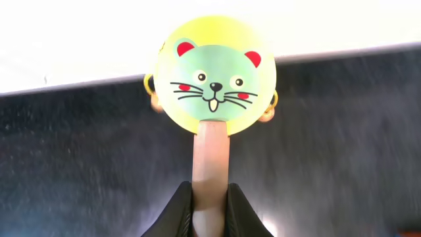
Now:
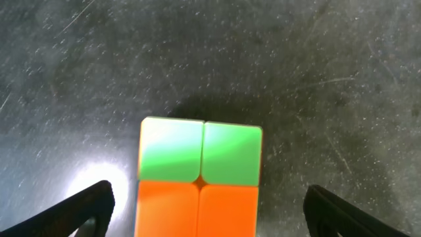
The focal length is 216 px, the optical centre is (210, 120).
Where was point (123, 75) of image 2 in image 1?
[370, 169]
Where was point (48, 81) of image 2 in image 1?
[331, 181]
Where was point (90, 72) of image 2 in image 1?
[352, 171]
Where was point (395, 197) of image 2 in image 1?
out of view
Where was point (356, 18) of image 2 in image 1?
out of view
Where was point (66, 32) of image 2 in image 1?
[334, 152]
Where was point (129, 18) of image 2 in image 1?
[364, 137]
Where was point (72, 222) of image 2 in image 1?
on the gripper
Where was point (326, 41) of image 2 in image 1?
out of view
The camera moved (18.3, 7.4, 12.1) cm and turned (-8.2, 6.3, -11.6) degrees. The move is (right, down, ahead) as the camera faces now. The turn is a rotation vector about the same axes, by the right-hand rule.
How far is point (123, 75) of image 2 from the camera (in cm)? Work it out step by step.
Same point in image 1: (370, 169)
Lens distortion: small
Corrected for the turn = (370, 169) rotated by (8.2, -6.3, 11.6) degrees = (323, 161)
Shift in x = 323 - 123 = 200 px
Pixels from centre = 323 - 210 = 113 px
Depth = (focal length * move right - pixels from centre * move ahead) / shift = (216 * 18.3 - 113 * 12.1) / 200 = (3952.8 - 1367.3) / 200 = 2585.5 / 200 = 12.9 cm
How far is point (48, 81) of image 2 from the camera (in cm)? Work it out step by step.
Same point in image 1: (331, 181)
Lens distortion: small
Corrected for the turn = (331, 181) rotated by (8.2, -6.3, 11.6) degrees = (288, 165)
Shift in x = 288 - 48 = 240 px
Pixels from centre = 288 - 210 = 78 px
Depth = (focal length * move right - pixels from centre * move ahead) / shift = (216 * 18.3 - 78 * 12.1) / 240 = (3952.8 - 943.8) / 240 = 3009 / 240 = 12.5 cm
